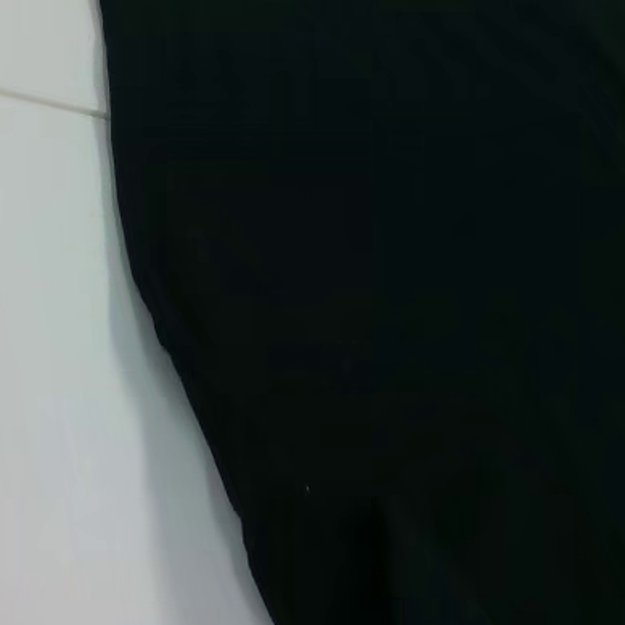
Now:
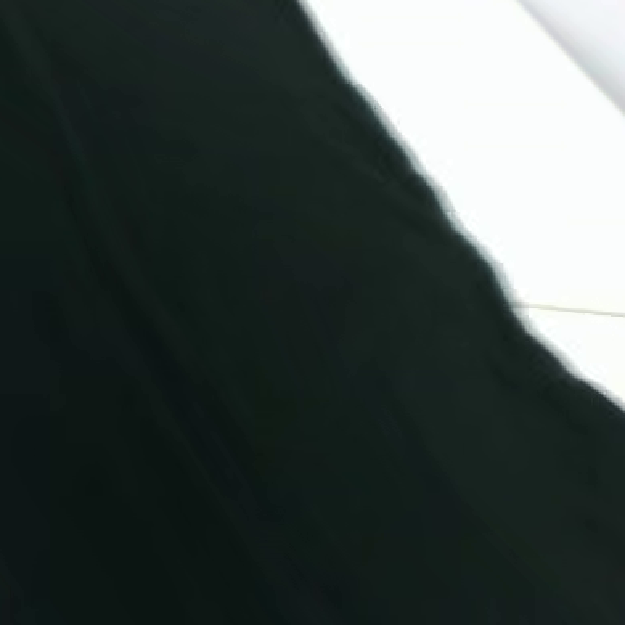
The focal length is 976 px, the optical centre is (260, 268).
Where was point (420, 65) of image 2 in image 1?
out of view
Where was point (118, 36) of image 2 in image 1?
out of view
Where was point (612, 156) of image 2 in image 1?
out of view
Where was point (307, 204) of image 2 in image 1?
out of view
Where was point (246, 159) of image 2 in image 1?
out of view
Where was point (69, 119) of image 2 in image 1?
out of view
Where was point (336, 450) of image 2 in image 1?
out of view
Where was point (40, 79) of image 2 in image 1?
out of view
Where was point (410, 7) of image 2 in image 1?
out of view
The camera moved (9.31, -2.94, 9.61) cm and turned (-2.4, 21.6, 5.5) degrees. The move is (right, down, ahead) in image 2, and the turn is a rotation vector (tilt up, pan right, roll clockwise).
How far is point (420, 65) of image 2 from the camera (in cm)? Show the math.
Match in image 1: out of view, so can't triangulate
Estimated depth ~ 70.3 cm
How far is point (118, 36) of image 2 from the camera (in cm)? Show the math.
Match in image 1: out of view, so can't triangulate
Estimated depth ~ 48.3 cm
